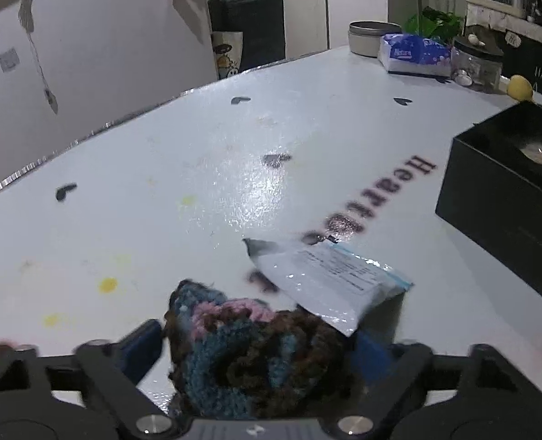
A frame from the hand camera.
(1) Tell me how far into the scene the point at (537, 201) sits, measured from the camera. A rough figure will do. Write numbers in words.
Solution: one hundred sixty-nine millimetres
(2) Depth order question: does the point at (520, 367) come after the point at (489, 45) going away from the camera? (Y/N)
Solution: N
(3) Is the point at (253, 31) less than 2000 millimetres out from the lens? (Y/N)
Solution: Y
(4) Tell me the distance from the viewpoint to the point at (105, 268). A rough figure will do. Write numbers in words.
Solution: two hundred thirty millimetres
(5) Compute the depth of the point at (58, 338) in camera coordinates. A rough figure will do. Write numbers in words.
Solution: one hundred eighty-five millimetres
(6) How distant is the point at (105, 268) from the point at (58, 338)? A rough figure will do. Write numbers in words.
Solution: sixty-five millimetres
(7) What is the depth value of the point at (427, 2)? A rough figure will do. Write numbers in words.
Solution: one thousand six hundred forty-four millimetres
